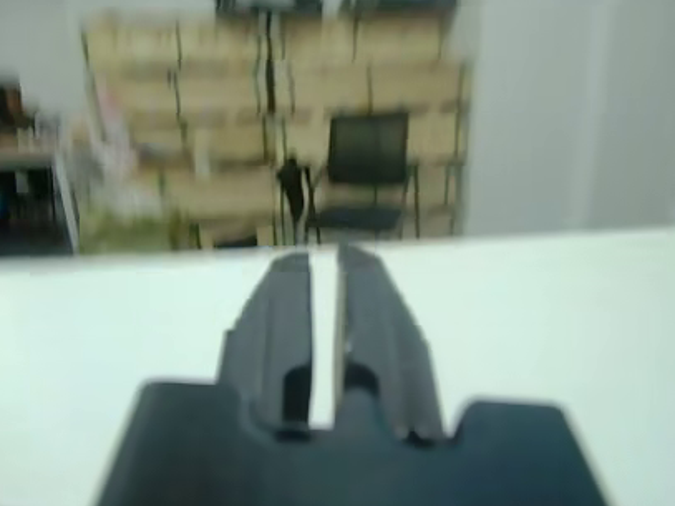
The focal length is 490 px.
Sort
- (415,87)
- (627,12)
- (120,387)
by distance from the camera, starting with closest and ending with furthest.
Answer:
(120,387), (627,12), (415,87)

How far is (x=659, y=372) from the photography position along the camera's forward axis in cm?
35.6

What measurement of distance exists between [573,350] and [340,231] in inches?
82.48

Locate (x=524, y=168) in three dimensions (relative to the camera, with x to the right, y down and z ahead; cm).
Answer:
(95.8, -42.8, 258.7)

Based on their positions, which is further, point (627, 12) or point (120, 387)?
point (627, 12)

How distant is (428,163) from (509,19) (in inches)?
31.78

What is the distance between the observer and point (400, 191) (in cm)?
270.7

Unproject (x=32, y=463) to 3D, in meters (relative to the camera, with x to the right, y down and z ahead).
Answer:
(-0.183, 0.126, 0.276)

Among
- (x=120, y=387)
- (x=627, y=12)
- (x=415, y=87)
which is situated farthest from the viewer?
(x=415, y=87)

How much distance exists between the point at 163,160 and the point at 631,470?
123.40 inches

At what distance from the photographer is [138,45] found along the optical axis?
2970 millimetres

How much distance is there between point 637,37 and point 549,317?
247.4 cm

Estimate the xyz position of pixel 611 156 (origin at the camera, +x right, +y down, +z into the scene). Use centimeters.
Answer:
(134.8, -46.9, 250.7)

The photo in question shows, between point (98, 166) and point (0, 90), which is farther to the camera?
point (0, 90)

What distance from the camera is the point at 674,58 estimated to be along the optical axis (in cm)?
236.3

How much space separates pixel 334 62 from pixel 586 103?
132.2cm

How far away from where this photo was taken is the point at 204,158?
309.6 centimetres

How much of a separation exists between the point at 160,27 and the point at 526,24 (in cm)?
199.6

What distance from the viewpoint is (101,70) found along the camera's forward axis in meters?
2.987

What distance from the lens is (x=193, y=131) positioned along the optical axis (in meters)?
3.084

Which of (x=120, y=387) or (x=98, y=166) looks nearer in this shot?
(x=120, y=387)

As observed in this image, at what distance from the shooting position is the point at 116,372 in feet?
1.231

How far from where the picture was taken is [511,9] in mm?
2411
